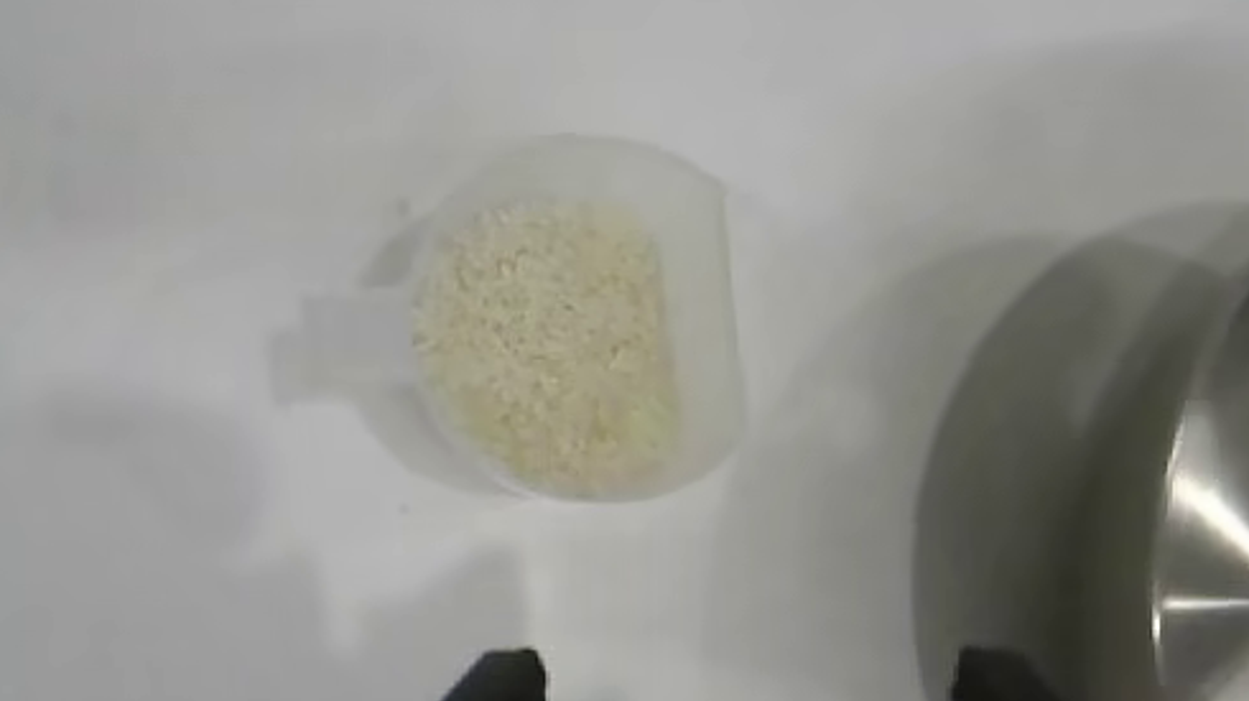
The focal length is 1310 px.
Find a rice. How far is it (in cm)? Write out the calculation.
Position in the image: (544, 342)
Edge pixels: (420, 367), (665, 336)
Span in the image = √((665 − 420)² + (367 − 336)²) = 247 px
Physical span ≈ 5.0 cm
Distance = focal length × physical span ÷ span in the image = 1310 × 5.0 ÷ 247 = 26.5 cm
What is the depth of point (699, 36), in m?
0.332
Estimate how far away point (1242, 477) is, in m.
0.355
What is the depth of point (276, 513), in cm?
28.8
